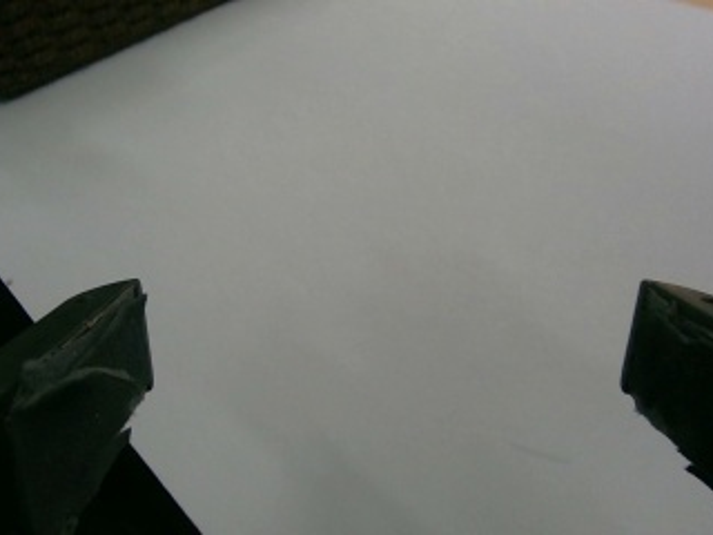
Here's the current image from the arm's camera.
closest between the basket @ (38,34) and point (602,199): point (602,199)
spatial distance point (676,299) to the basket @ (38,34): 401 mm
depth of point (94,157): 294 mm
deeper of point (676,299) and point (589,146): point (589,146)
depth at point (640,444): 181 mm
lens-to-point (359,161) distance: 286 mm
spatial distance point (94,157) to point (589,146): 299 mm
